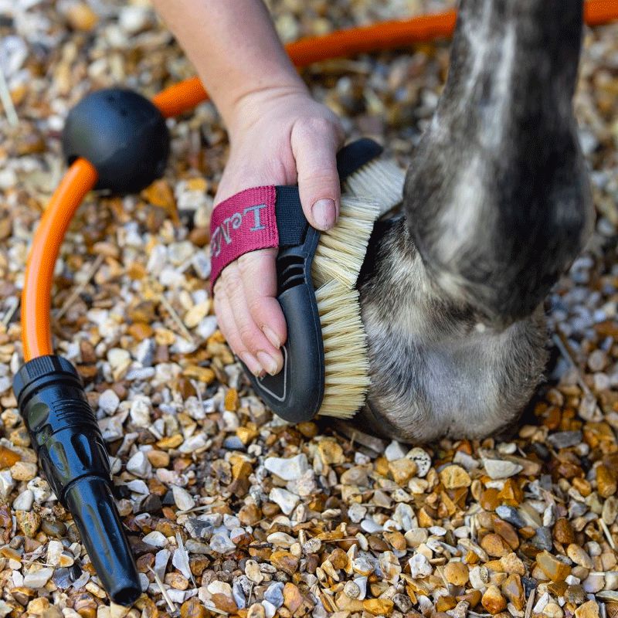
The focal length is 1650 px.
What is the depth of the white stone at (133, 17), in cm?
124.8
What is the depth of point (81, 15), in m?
1.248
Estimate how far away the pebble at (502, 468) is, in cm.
98.5
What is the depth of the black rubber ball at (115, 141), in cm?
108.5
